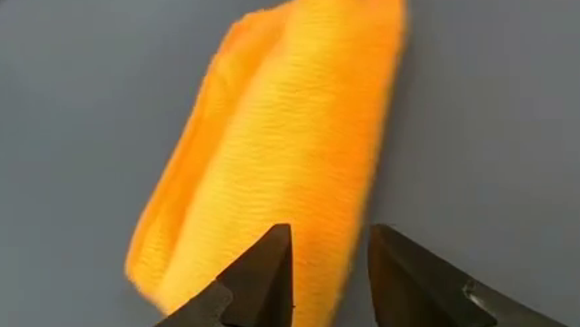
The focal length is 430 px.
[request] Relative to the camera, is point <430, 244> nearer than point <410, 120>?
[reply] Yes.
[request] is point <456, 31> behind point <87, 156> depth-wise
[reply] No.
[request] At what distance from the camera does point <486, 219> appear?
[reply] ~14.4 centimeters.
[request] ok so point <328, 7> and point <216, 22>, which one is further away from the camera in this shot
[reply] Point <216, 22>.
